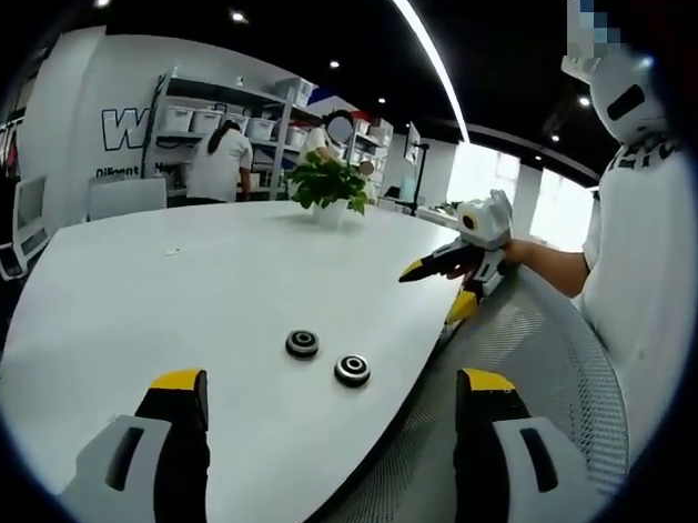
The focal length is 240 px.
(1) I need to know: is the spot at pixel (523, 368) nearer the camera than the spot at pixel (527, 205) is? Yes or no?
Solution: Yes.
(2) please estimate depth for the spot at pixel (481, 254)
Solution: 317 mm.
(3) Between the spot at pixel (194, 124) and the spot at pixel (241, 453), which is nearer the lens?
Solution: The spot at pixel (241, 453).
